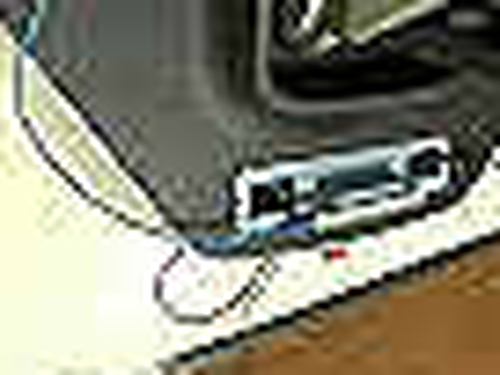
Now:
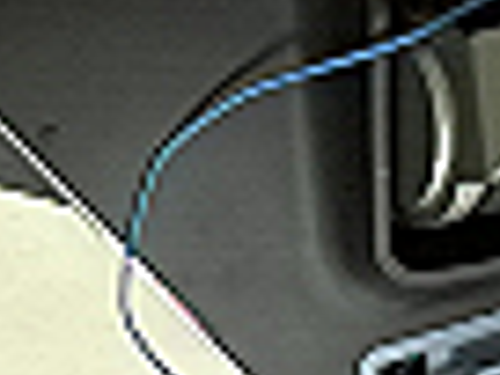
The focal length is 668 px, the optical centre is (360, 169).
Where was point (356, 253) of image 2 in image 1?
[237, 76]
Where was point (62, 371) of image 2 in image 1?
out of view
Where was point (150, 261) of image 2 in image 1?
[47, 63]
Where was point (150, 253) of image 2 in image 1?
[47, 55]
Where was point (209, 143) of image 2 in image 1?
out of view
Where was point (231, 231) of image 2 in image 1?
[122, 44]
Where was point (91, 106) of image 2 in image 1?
out of view
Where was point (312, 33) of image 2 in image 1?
out of view
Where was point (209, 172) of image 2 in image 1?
out of view
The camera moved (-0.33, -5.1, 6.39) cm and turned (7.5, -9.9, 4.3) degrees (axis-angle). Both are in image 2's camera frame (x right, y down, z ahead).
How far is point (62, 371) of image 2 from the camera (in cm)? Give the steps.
Match in image 1: out of view, so can't triangulate
Estimated depth ~ 72.3 cm
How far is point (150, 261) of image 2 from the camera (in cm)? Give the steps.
Match in image 1: (47, 63)
Lens distortion: small
Without the rotation = (47, 63) rotated by (-7.5, 9.9, -4.3) degrees = (177, 173)
Shift in y = 173 - 261 = -88 px
Pixels from centre = 173 - 169 = 4 px
Depth = (focal length * move down - pixels from centre * move ahead) / shift = (668 * (-5.1) - 4 * 6.39) / (-88) = (-3406.8 - 25.56) / (-88) = -3432.36 / (-88) = 39.0 cm
